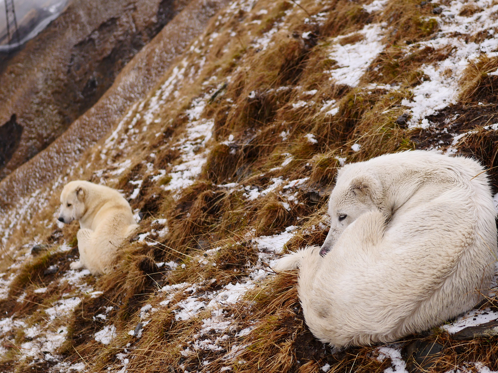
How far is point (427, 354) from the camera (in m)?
2.898
